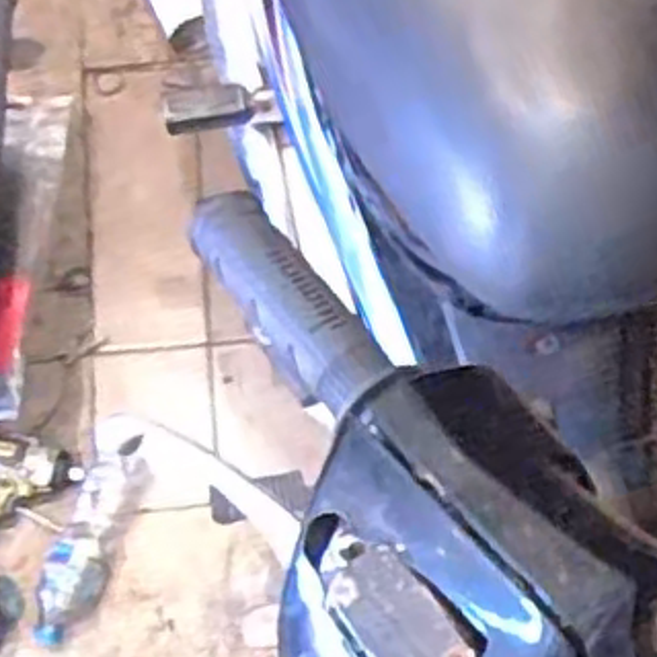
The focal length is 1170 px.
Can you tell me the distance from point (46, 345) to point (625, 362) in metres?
0.883

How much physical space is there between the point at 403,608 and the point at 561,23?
405 millimetres

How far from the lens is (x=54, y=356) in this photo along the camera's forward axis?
59.57 inches

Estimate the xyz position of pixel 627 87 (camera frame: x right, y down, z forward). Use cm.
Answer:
(16.5, -13.3, 66.1)

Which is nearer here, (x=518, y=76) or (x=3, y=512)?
(x=518, y=76)

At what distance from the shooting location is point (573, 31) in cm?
64.9

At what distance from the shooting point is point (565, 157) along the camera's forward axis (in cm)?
66.0

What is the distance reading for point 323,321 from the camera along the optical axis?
43.0cm

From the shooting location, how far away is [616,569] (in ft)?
1.071

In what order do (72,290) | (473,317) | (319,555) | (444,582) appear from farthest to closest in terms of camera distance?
(72,290)
(473,317)
(319,555)
(444,582)

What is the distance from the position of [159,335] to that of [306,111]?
694 millimetres

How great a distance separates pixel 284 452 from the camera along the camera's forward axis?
4.888 ft

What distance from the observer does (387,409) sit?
0.372m

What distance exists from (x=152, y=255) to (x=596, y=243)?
38.55 inches

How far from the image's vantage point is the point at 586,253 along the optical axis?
671 mm

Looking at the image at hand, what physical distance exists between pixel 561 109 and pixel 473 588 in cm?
38.3

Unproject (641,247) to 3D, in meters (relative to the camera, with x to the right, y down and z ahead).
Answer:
(0.179, -0.046, 0.675)

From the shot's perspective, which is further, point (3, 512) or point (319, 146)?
point (3, 512)

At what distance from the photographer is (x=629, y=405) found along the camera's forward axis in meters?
0.855

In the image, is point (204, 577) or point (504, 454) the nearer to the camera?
point (504, 454)

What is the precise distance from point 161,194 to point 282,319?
1.195 metres

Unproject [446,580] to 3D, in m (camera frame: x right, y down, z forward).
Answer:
(0.035, 0.075, 0.343)

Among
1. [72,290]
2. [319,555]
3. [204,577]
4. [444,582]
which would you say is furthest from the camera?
[72,290]
